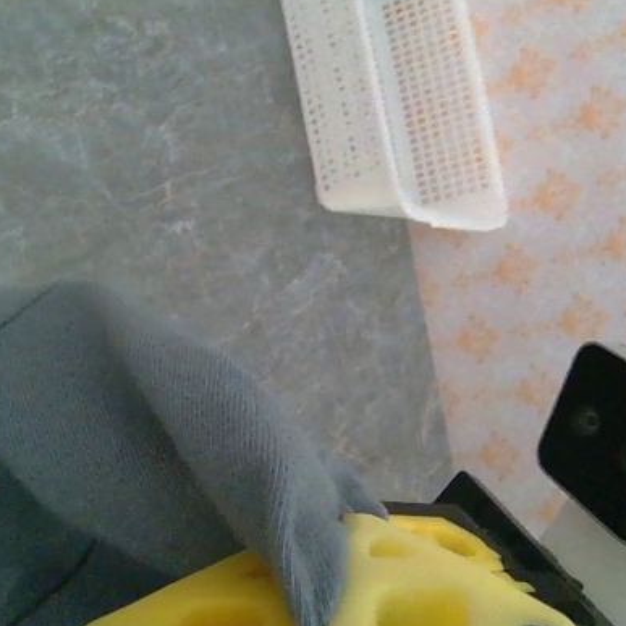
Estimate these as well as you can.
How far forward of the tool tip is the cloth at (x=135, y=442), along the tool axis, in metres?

0.016 m

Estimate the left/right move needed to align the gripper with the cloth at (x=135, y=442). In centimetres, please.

3.1 cm left

